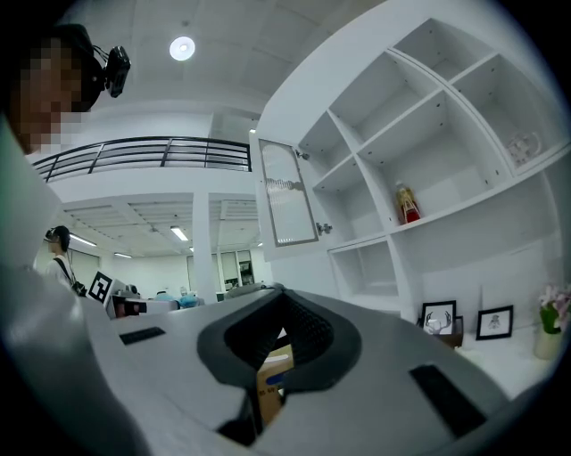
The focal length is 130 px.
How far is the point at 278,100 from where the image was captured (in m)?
1.436

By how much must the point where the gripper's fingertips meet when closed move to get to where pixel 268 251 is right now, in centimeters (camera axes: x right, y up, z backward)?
(-5.3, -3.9, -36.0)

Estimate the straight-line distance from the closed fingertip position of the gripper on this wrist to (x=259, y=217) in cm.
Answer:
40.4

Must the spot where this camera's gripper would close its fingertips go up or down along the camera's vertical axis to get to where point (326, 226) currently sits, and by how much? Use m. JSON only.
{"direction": "up", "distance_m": 0.047}

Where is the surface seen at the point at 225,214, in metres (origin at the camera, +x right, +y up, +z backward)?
(-1.289, 0.240, -2.722)

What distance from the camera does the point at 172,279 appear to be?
3.733 metres

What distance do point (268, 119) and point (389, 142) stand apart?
1.989 meters

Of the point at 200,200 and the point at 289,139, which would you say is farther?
the point at 200,200

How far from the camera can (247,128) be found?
10.847 feet

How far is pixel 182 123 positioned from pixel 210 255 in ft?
10.560

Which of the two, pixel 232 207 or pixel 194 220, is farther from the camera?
pixel 232 207

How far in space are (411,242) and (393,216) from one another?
0.594ft

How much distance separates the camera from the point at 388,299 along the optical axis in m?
0.413

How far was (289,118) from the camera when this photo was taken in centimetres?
122.9

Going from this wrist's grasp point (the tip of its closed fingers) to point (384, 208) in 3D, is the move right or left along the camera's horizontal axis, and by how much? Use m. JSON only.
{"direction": "right", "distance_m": 0.351}

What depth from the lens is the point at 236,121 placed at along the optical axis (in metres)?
3.002

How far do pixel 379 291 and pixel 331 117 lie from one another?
840 millimetres

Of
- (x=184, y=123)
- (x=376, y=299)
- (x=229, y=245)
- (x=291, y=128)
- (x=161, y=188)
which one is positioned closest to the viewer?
(x=376, y=299)

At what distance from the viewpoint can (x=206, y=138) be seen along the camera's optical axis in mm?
2158

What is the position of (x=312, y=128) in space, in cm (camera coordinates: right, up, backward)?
(14.7, 53.5, -64.5)

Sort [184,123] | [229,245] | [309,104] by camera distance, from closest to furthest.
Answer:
[309,104]
[184,123]
[229,245]

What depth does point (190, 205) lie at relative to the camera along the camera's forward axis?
2.321m

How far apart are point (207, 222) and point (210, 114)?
121.30 inches

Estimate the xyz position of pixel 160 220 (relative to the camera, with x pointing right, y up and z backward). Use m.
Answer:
(-2.904, 0.116, -2.453)

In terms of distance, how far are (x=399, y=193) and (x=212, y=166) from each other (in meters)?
2.663

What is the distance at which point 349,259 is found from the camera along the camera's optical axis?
63.1cm

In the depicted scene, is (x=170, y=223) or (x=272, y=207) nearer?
(x=272, y=207)
